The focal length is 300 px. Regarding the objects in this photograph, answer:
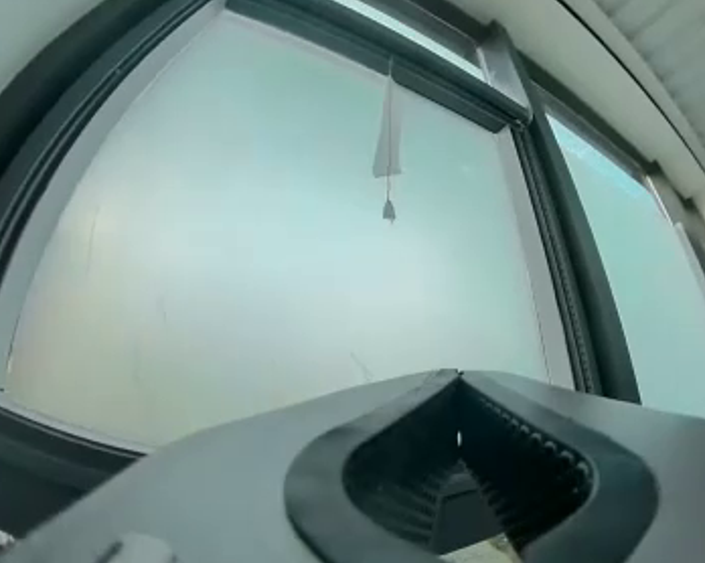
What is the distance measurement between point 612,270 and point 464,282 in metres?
0.58

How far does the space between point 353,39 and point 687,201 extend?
10.242ft

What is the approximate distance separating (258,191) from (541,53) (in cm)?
141.5

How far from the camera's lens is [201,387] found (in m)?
0.33

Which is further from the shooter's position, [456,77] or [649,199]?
[649,199]

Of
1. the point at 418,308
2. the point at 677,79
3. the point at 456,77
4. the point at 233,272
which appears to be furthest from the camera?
the point at 677,79

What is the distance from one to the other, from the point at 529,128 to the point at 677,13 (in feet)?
5.16

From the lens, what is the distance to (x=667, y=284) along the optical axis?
83.1 cm

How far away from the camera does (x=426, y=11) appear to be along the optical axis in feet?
2.91

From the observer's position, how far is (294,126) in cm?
47.1

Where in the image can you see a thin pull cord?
(392, 150)

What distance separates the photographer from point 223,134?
42.3 centimetres

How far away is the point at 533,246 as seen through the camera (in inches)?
21.64

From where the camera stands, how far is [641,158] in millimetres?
1323

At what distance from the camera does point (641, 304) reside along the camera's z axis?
2.210 feet

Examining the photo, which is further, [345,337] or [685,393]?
[685,393]

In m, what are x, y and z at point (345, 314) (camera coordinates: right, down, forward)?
(-0.009, 0.042, 0.402)

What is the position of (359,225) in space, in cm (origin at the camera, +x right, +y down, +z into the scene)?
(0.9, -8.2, 45.3)
